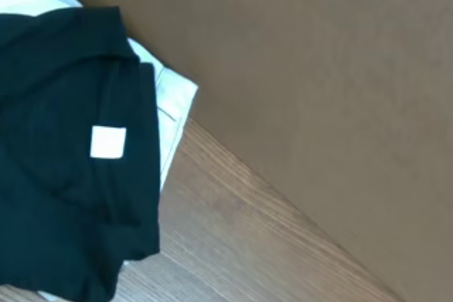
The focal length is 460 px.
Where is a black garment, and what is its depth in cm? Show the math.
Position in the image: (26, 214)
Opposite edges: (9, 284), (17, 16)
Size in pixels = sqrt((17 - 9)**2 + (284 - 16)**2) = 268 px
True size ~ 21.6 cm
Distance from the camera = focal length * true size / size in pixels = 460 * 21.6 / 268 = 37.1 cm
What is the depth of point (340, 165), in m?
0.506
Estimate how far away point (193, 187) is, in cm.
55.0
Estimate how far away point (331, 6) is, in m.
0.359
